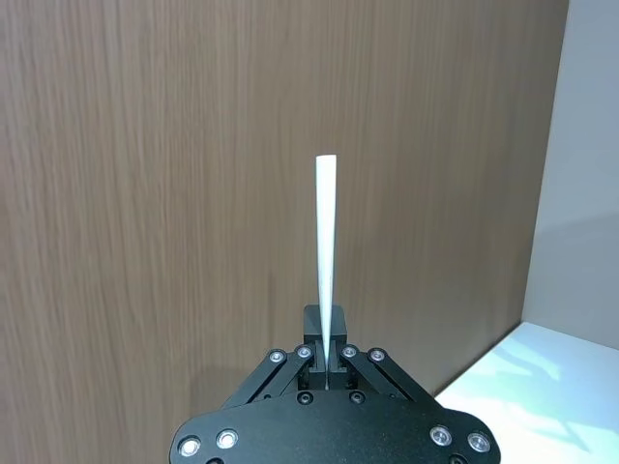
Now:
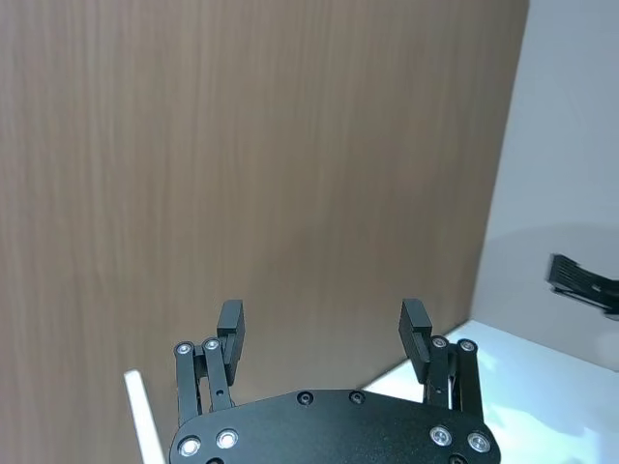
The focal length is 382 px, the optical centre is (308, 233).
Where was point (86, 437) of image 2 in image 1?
out of view
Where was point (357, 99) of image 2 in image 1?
[405, 89]
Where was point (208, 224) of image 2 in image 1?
[254, 244]
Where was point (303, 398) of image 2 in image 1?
on the gripper
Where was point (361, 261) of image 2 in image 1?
[414, 270]
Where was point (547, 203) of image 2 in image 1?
[606, 191]
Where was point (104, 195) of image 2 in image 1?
[137, 221]
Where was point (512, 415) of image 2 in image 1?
[592, 433]
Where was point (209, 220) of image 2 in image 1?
[255, 240]
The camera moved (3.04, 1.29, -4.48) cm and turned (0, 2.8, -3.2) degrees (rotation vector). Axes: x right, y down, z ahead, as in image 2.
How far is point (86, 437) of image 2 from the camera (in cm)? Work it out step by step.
Match in image 1: out of view, so can't triangulate
Depth: about 28.2 cm
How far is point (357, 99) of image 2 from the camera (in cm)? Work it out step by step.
Match in image 1: (405, 89)
Lens distortion: small
With the camera's turn undone = (405, 89) rotated by (0, -2.8, 3.2) degrees = (393, 96)
Parallax in x = 393 - 357 = 36 px
Pixels from centre = 393 - 308 = 85 px
Depth = (focal length * move right - pixels from centre * move ahead) / parallax = (382 * 3.04 - 85 * (-4.48)) / 36 = (1161.28 - (-380.8)) / 36 = 1542.08 / 36 = 42.8 cm
